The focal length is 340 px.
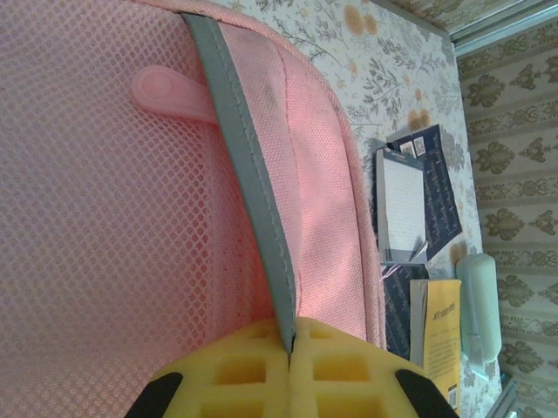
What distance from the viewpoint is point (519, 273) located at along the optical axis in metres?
0.69

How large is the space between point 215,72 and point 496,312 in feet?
2.07

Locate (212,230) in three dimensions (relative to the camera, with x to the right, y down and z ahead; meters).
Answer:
(-0.020, 0.006, 0.097)

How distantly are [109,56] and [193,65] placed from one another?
24 millimetres

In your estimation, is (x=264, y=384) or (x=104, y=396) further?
(x=104, y=396)

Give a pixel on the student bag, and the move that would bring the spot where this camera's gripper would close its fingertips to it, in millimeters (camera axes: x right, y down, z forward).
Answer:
(105, 219), offset (-49, -32, -4)

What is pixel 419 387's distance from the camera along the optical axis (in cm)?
5.8

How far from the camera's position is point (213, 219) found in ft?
0.32

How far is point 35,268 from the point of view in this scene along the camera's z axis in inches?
3.27

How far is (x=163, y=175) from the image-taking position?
0.312 ft

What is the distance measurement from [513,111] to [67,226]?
2.641 feet

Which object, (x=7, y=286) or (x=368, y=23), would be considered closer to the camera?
(x=7, y=286)

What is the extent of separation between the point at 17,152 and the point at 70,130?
0.043 feet

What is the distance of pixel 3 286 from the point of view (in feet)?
0.26

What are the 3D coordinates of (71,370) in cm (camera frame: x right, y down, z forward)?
(-5.3, 4.0, 8.4)

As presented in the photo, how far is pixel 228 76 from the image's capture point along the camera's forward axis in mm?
93

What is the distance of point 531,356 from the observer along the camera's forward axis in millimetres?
695

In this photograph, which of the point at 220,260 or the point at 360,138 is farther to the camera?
the point at 360,138
